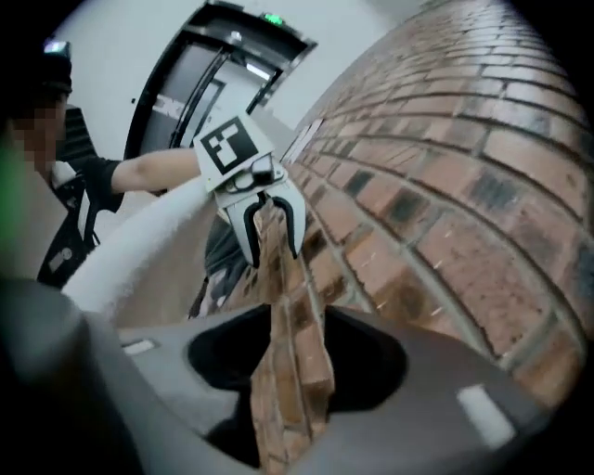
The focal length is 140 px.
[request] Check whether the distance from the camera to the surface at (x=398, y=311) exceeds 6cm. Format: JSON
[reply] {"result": true}
